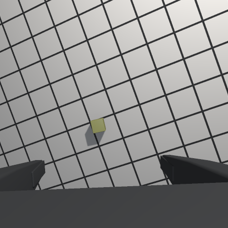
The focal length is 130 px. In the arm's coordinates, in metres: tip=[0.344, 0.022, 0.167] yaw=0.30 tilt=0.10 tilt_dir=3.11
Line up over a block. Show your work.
Block: pixel (98, 125)
Going straight down, the gripper lands at: (108, 131)
Gap right in the image: about -0.015 m
Gap up in the image: about 0.014 m
Image right, in the arm's axes = (cos(yaw), sin(yaw)) = (cos(0.30), sin(0.30)) = (0.955, 0.296)
Image up, in the arm's axes = (-sin(yaw), cos(yaw)) = (-0.296, 0.955)
Move = gap right * image right + gap up * image up = -0.015 * (0.955, 0.296) + 0.014 * (-0.296, 0.955) = (-0.018, 0.009) m
New position = tip + move = (0.344, 0.022) + (-0.018, 0.009) = (0.326, 0.031) m
Distance to move = sqrt((-0.018)^2 + 0.009^2) = 0.02012 m
Already lined up (within 0.02 m)? 0.02012 >= 0.02, so no
